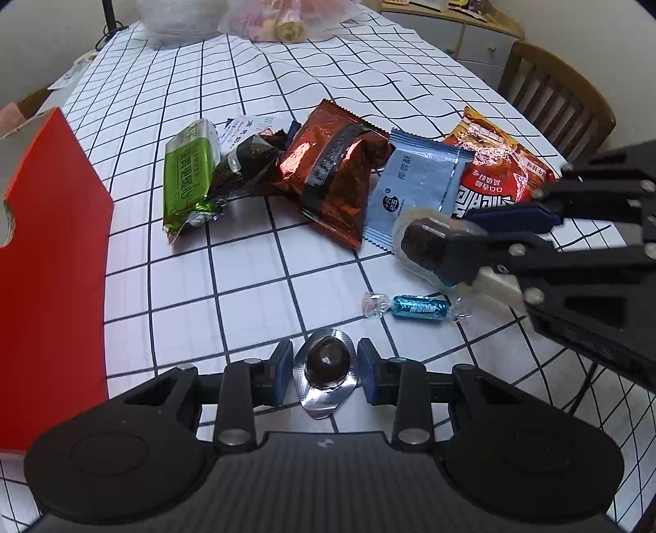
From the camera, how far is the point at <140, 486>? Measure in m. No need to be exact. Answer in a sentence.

From where the picture was taken, the point at <140, 486> is about 0.04 metres away.

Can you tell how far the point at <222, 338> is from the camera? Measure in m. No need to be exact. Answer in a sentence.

The camera is separated from the point at <222, 338> by 0.17 metres.

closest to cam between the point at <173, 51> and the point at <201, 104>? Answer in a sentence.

Between the point at <173, 51> and the point at <201, 104>, the one closer to the camera is the point at <201, 104>.

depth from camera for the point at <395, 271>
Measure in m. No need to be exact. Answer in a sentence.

The camera's distance to the point at <395, 271> comes out to 0.19 metres.

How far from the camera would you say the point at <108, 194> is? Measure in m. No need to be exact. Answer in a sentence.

The camera is separated from the point at <108, 194> by 0.20 metres.

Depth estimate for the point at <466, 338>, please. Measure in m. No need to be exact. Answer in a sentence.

From the lens, the point at <466, 338> is about 0.17 metres away.

